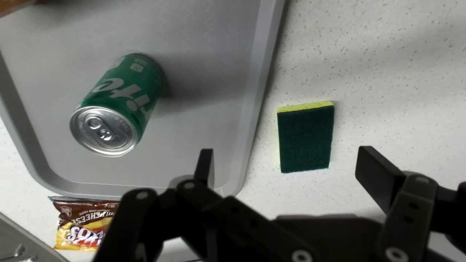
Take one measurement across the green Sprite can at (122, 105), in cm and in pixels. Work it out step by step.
Physical size: about 5.3 cm
Opposite edges: (94, 86), (147, 122)
Size in pixels = sqrt((147 - 94)^2 + (122 - 86)^2) = 64 px
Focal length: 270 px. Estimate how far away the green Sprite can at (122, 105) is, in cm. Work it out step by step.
Depth = focal length * physical size / size in pixels = 270 * 5.3 / 64 = 22.4 cm
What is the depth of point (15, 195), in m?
0.432
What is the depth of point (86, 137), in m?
0.224
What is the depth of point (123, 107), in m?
0.214
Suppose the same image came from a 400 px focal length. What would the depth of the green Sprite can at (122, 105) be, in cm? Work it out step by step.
Depth = focal length * physical size / size in pixels = 400 * 5.3 / 64 = 33.1 cm
